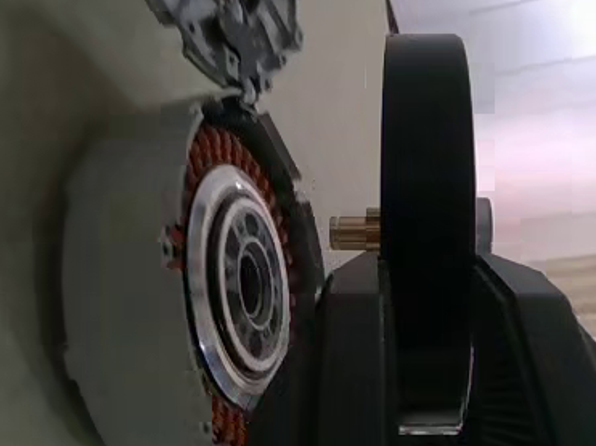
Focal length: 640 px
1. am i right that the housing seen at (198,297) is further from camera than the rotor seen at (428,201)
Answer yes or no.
Yes
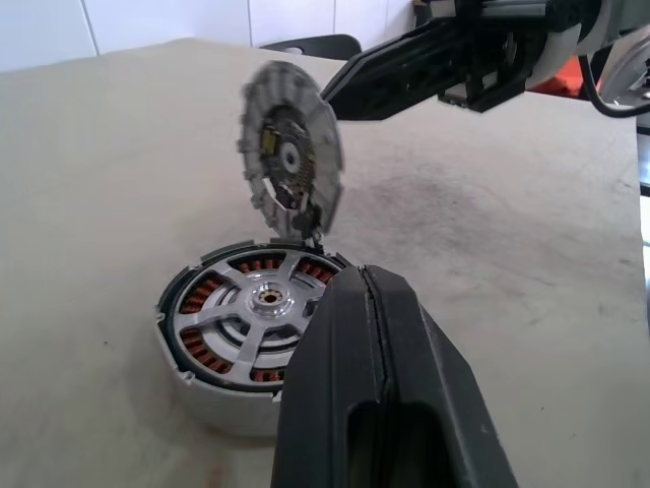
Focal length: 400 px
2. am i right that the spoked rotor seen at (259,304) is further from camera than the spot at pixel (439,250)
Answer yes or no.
No
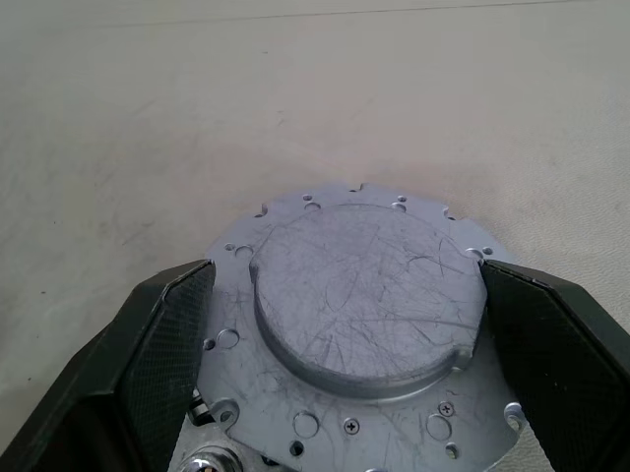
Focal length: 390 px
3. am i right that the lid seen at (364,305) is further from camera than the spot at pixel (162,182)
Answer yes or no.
No
